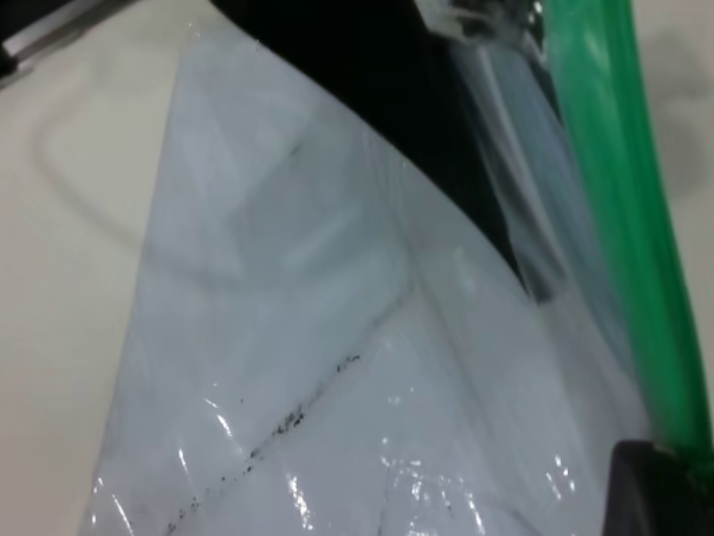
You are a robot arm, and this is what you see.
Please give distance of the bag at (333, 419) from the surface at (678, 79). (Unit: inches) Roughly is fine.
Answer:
The distance is about 6 inches.
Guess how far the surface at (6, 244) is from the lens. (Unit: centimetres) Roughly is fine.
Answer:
The surface at (6, 244) sits about 32 centimetres away.
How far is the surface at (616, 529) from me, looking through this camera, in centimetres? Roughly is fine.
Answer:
The camera is 12 centimetres from the surface at (616, 529).
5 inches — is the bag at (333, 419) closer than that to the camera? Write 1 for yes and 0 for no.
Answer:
0
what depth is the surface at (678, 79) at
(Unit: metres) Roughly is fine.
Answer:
Somewhere near 0.27 metres.
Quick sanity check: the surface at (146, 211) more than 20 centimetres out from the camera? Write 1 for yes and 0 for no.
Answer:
1
